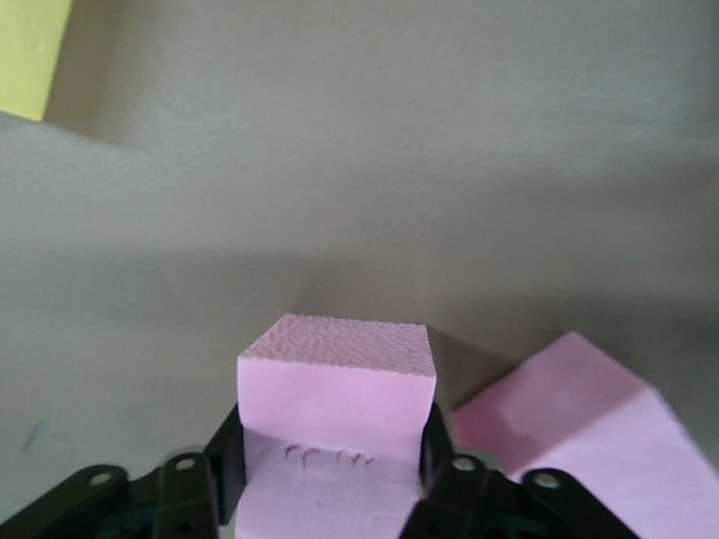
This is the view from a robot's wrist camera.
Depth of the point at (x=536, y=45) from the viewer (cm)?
Its depth is about 16.4 cm.
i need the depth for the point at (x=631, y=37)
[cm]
Its depth is about 16.1 cm.
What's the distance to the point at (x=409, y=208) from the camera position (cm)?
The depth is 17.6 cm.
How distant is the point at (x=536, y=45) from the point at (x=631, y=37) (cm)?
About 3.4 cm.
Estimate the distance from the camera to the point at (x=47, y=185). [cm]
Maybe 18.9 cm.
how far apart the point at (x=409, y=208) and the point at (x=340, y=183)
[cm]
They're about 3.0 cm apart.
